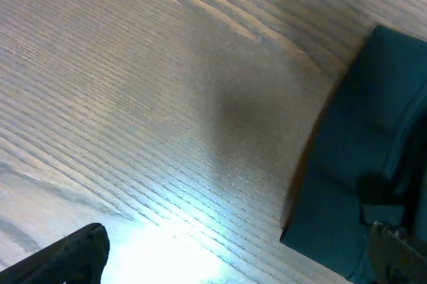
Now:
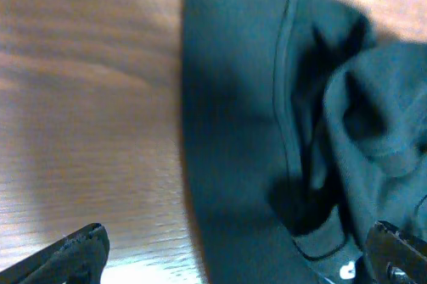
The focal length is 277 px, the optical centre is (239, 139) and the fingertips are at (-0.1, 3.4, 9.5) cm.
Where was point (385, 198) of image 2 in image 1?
out of view
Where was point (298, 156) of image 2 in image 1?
[394, 166]
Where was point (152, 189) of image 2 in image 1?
[289, 132]
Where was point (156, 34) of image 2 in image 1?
[342, 45]
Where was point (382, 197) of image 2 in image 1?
out of view
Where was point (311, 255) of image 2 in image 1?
[370, 224]
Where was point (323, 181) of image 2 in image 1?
[403, 191]
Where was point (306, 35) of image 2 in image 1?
out of view
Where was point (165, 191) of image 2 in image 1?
[295, 138]
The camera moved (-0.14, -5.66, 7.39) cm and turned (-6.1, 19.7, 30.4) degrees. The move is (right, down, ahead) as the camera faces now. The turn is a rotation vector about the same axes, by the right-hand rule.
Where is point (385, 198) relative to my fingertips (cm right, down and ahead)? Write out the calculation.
Match in image 1: out of view, so can't triangulate
Depth by eye ≈ 15.3 cm
Right of the camera = (x - centre x) × depth / focal length = (385 - 239) × 15.3 / 277 = 8.1 cm
Down from the camera = (y - centre y) × depth / focal length = (198 - 139) × 15.3 / 277 = 3.3 cm
Offset = (right, down, depth) - fingertips = (8.1, 3.3, 15.3) - (-0.1, 3.4, 9.5) = (8.2, -0.1, 5.8) cm
Between the fingers? no
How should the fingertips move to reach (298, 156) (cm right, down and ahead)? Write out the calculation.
Match in image 1: (394, 166)
Lens distortion: small
Corrected for the turn = (394, 166) rotated by (6.1, -19.7, -30.4) degrees = (276, 86)
Disparity in y = 86 - 156 = -70 px
Pixels from centre = 86 - 139 = -53 px
Depth = (focal length × move down - pixels from centre × move ahead) / disparity = (277 × (-5.66) - (-53) × 7.39) / (-70) = (-1567.82 - (-391.67)) / (-70) = -1176.15 / (-70) = 16.8 cm
Right of the camera = (x - centre x) × depth / focal length = (298 - 239) × 16.8 / 277 = 3.6 cm
Down from the camera = (y - centre y) × depth / focal length = (156 - 139) × 16.8 / 277 = 1.0 cm
Offset = (right, down, depth) - fingertips = (3.6, 1.0, 16.8) - (-0.1, 3.4, 9.5) = (3.7, -2.4, 7.3) cm
Between the fingers? no
